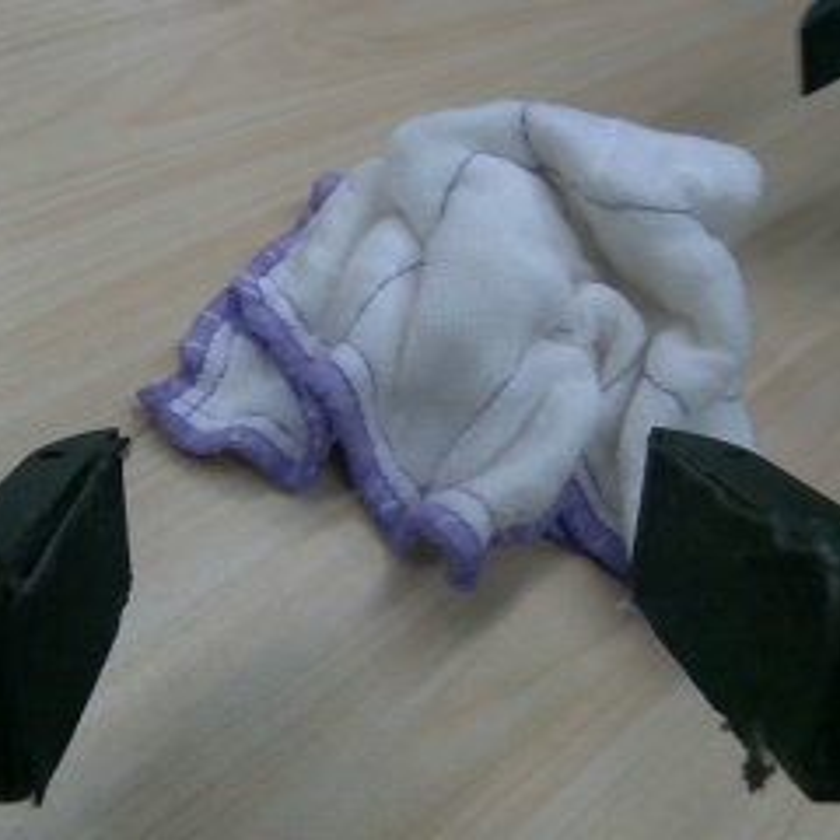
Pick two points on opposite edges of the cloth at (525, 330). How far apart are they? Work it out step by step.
Real span ≈ 10.5 cm
Endpoints: (303, 219), (750, 443)
Span in pixels = sqrt((750 - 303)^2 + (443 - 219)^2) = 500 px
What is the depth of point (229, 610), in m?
0.140
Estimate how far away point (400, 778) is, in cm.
12.7
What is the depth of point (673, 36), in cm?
29.9
